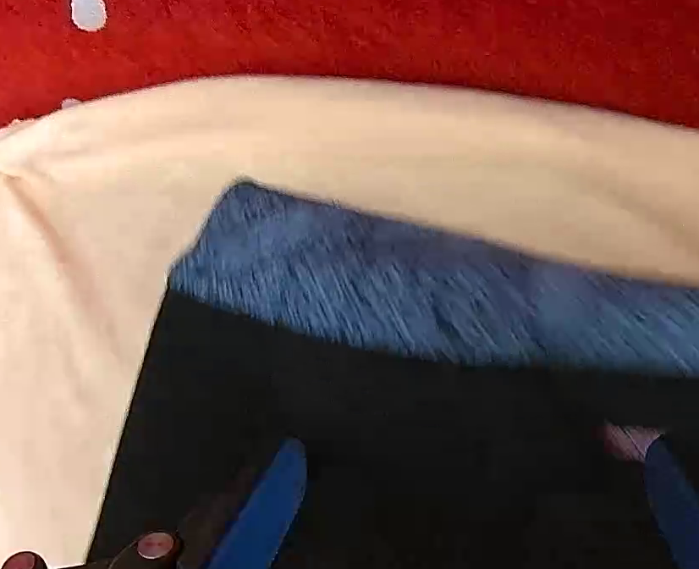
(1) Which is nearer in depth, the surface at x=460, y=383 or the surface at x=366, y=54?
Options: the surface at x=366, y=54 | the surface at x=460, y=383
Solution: the surface at x=460, y=383
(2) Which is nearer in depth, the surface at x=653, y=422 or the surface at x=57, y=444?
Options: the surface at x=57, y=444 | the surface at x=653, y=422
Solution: the surface at x=653, y=422
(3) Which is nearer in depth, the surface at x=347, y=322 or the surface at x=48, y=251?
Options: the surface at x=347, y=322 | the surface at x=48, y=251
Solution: the surface at x=347, y=322
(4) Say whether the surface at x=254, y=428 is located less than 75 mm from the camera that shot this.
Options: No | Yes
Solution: No
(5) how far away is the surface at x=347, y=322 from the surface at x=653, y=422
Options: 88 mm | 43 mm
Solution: 88 mm
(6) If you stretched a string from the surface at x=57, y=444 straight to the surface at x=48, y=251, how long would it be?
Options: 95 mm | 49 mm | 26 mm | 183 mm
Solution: 95 mm
